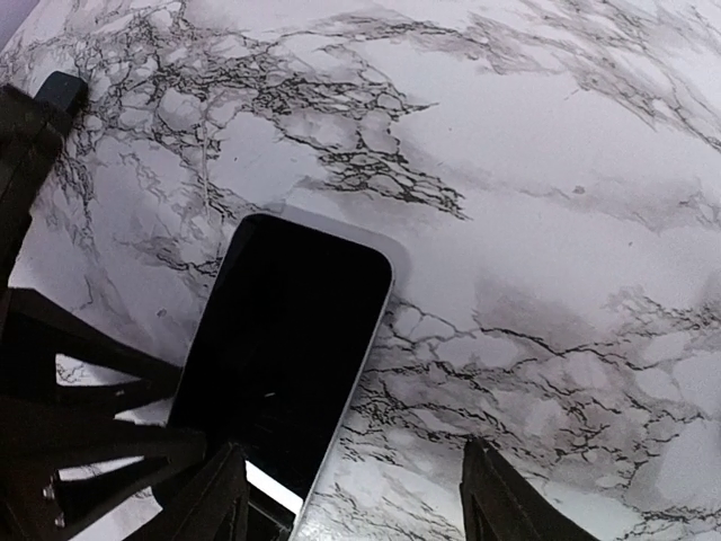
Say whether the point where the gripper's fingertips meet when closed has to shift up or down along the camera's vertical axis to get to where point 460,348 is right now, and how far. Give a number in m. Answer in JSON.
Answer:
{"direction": "up", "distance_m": 0.020}

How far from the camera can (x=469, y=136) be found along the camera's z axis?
16.3cm

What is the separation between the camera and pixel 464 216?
15.6 centimetres

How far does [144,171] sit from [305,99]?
0.10 metres

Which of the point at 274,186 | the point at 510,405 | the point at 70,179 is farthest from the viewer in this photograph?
the point at 70,179

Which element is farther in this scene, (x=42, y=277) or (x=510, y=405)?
(x=42, y=277)

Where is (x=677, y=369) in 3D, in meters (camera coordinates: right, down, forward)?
(0.145, 0.045, 0.126)

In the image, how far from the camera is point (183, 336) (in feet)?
0.54

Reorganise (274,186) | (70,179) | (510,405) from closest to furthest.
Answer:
(510,405) < (274,186) < (70,179)

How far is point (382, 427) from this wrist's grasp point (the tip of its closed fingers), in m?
0.05

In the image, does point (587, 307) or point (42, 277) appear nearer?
point (587, 307)

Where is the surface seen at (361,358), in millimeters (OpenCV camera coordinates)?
(4, 35, 146)

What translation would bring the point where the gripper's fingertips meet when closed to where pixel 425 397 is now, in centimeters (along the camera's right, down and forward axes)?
(2.8, -0.1, 5.0)

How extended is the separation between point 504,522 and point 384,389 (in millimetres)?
83

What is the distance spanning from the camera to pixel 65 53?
240mm

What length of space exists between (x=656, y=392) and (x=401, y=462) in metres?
0.12

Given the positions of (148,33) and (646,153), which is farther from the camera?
(148,33)

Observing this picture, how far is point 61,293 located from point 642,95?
1.132 ft

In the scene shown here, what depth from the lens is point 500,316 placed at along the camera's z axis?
0.478 feet

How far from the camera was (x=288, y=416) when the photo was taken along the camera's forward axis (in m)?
0.15

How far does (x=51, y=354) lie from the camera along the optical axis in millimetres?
118

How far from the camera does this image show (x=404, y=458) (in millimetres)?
140

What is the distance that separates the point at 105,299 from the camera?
0.18 metres

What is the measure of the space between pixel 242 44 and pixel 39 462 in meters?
0.23

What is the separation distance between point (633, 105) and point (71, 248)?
32.3 cm

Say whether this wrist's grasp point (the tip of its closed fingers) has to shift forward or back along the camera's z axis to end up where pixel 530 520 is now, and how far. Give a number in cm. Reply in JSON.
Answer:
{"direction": "back", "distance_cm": 3.7}

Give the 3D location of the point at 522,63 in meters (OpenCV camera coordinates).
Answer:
(0.088, -0.105, 0.168)
